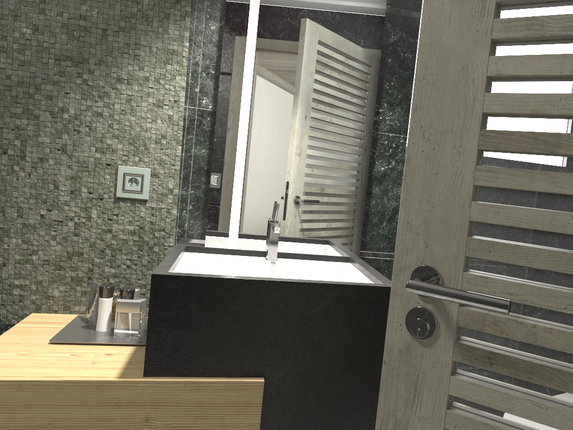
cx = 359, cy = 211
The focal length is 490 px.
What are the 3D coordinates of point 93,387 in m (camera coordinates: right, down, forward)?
(-0.79, 0.52, 1.45)

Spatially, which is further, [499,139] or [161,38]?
[161,38]

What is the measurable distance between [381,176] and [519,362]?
4.90 feet

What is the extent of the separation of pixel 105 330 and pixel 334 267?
91cm

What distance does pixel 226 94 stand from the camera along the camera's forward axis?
80.2 inches

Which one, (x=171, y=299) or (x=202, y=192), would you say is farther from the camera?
(x=202, y=192)

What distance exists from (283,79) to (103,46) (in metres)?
0.72

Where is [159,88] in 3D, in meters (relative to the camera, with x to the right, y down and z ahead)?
(-0.82, -0.51, 2.02)

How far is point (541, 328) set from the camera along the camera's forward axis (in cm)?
83

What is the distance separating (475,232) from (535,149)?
7.2 inches

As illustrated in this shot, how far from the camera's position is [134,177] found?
2.01 metres

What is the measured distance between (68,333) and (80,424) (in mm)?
437

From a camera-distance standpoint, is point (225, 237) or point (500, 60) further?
point (225, 237)

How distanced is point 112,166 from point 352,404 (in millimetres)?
1335

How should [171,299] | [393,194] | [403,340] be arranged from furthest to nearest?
[393,194], [171,299], [403,340]

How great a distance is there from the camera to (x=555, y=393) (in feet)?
2.77

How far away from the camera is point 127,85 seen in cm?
199

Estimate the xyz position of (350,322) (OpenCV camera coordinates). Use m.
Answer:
(-0.03, 0.37, 1.65)

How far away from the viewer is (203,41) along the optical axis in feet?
6.70

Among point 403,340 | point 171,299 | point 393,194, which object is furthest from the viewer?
point 393,194

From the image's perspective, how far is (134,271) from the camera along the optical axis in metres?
2.05

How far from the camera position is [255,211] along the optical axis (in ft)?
6.90

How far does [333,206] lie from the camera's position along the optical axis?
2.19 metres
